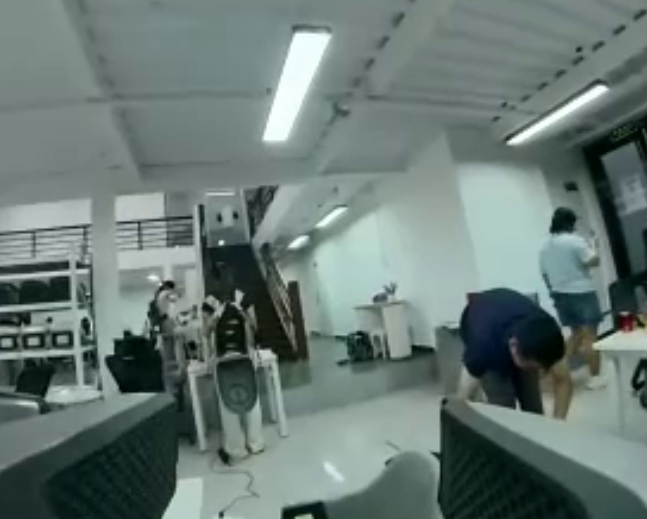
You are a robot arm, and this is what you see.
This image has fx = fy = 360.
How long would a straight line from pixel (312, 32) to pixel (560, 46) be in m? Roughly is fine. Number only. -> 2.4
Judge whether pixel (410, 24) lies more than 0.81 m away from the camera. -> yes
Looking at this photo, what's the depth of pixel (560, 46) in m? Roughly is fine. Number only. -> 2.5
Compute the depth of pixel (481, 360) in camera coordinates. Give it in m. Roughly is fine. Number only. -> 1.6
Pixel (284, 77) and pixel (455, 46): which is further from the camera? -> pixel (455, 46)
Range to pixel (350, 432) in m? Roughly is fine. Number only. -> 3.1
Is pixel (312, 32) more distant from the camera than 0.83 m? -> yes
